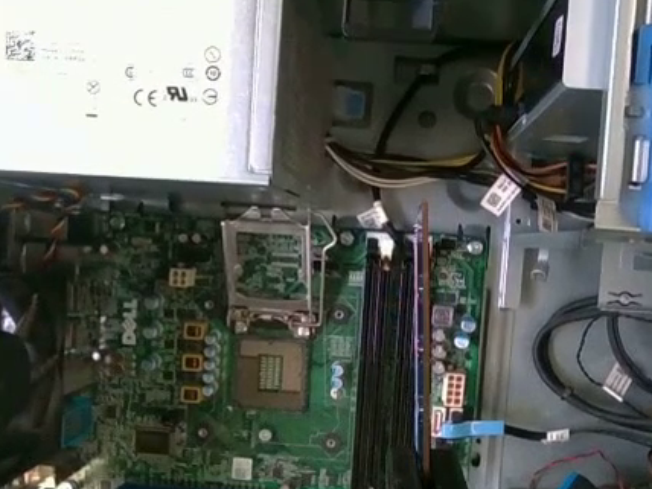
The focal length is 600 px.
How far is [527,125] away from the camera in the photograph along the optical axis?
0.25m

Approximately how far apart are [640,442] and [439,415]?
0.11 metres

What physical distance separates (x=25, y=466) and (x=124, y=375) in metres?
0.08

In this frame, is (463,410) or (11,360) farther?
(463,410)

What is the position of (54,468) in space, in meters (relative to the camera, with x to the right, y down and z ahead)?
(-0.150, 0.124, 0.339)

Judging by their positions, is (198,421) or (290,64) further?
(198,421)

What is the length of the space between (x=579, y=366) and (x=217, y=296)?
0.21m

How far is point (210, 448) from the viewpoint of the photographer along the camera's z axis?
350mm

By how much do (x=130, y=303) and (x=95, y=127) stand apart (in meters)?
0.17

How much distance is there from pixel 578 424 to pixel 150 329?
252 mm

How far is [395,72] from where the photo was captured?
1.135ft

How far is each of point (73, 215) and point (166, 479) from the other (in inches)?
6.27

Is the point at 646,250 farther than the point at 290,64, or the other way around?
the point at 646,250

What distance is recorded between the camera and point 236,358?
34.6 centimetres

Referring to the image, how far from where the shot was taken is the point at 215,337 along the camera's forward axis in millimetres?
348

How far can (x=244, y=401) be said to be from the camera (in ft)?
1.13

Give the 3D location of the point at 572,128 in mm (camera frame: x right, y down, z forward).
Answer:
(102, -48, 245)

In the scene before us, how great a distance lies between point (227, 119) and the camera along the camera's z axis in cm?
20.3

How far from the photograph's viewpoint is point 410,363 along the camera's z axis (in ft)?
1.08

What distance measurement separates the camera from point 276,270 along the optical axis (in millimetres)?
342

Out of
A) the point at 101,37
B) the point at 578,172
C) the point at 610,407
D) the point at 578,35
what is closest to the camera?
the point at 578,35

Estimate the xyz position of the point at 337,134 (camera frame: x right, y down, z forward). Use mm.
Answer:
(7, -62, 349)

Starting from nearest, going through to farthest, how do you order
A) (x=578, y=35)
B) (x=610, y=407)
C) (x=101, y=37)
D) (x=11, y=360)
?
(x=578, y=35)
(x=101, y=37)
(x=11, y=360)
(x=610, y=407)
